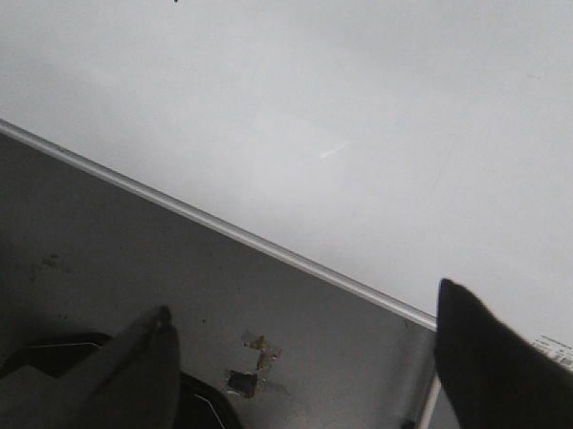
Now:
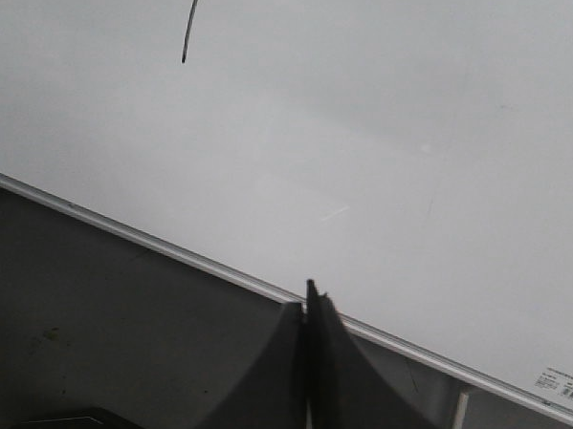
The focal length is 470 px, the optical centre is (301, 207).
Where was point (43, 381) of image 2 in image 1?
[44, 306]
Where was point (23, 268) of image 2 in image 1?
[19, 195]
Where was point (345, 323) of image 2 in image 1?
[342, 281]
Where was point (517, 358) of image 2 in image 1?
[512, 324]
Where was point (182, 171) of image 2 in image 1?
[176, 121]
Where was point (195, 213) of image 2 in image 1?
[191, 165]
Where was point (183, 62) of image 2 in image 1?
[176, 1]
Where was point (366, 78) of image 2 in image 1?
[381, 33]
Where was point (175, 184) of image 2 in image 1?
[169, 135]
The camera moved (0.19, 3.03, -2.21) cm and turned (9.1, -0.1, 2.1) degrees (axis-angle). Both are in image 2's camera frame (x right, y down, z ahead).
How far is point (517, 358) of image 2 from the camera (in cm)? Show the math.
Same point in image 1: (512, 324)
Lens distortion: small
Without the rotation = (512, 324) rotated by (-9.1, 0.1, -2.1) degrees = (530, 399)
Disparity in y = 399 - 358 = 41 px
Pixels from centre = 399 - 207 = 192 px
Depth = (focal length * move down - pixels from centre * move ahead) / disparity = (470 * 3.03 - 192 * (-2.21)) / 41 = (1424.1 - (-424.32)) / 41 = 1848.42 / 41 = 45.1 cm
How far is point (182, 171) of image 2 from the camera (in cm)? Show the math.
Same point in image 1: (176, 121)
Lens distortion: small
Without the rotation = (176, 121) rotated by (-9.1, 0.1, -2.1) degrees = (177, 201)
Disparity in y = 201 - 171 = 30 px
Pixels from centre = 201 - 207 = -6 px
Depth = (focal length * move down - pixels from centre * move ahead) / disparity = (470 * 3.03 - (-6) * (-2.21)) / 30 = (1424.1 - 13.26) / 30 = 1410.84 / 30 = 47.0 cm
